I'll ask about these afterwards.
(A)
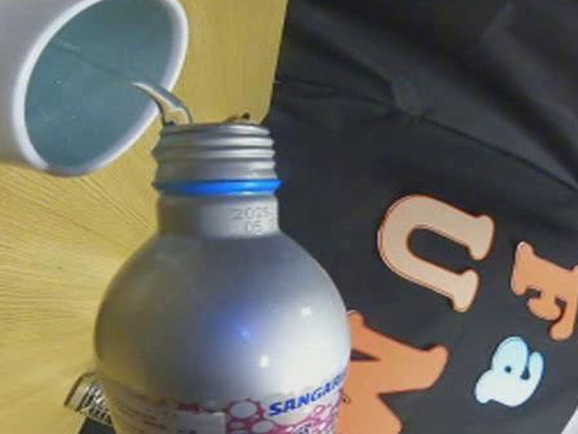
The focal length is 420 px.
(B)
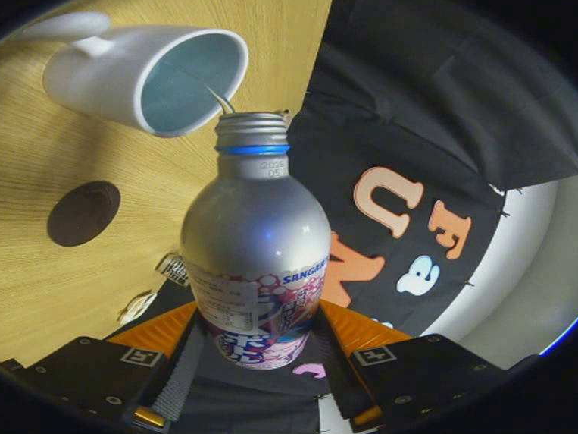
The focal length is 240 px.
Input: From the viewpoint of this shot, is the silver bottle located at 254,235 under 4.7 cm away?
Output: No
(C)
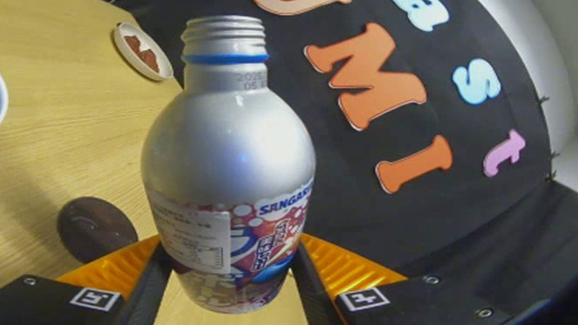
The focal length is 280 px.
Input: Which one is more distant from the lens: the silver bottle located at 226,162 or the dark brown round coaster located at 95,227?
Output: The dark brown round coaster
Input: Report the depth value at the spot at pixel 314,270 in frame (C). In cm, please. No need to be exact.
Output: 12 cm
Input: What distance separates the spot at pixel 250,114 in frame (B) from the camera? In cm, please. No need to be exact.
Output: 9 cm
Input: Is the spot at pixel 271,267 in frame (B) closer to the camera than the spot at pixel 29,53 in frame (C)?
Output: Yes
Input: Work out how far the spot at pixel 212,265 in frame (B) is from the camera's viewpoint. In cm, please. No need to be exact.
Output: 9 cm
